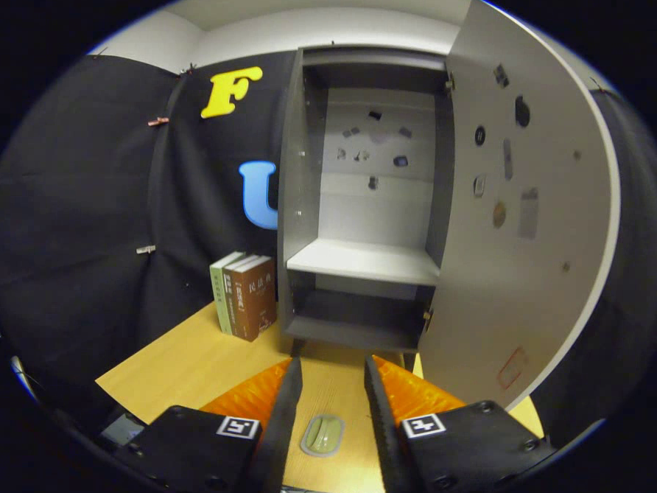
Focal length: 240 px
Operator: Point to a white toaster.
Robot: There isn't a white toaster in this view.
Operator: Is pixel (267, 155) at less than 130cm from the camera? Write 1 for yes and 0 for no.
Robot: 1
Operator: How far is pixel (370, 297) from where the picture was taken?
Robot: 71.4cm
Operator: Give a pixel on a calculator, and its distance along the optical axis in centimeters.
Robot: I can't see the calculator here.
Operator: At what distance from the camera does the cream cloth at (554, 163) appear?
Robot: I can't spot any cream cloth.
